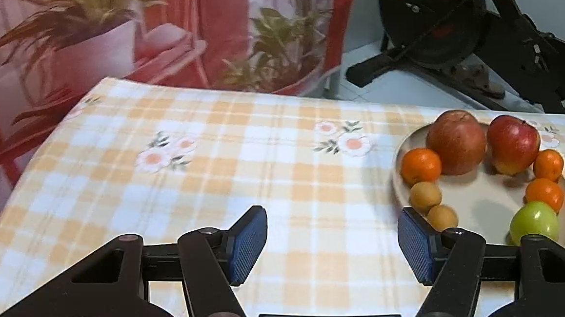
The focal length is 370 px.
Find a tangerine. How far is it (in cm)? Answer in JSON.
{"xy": [420, 164], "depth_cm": 32.5}
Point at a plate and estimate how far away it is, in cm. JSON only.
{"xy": [485, 199], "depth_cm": 33.4}
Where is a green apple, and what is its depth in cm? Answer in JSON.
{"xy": [534, 216], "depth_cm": 26.8}
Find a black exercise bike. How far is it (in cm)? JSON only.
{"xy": [436, 19], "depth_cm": 127.4}
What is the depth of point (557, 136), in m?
0.436
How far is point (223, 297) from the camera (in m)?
0.068
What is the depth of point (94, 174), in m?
0.317
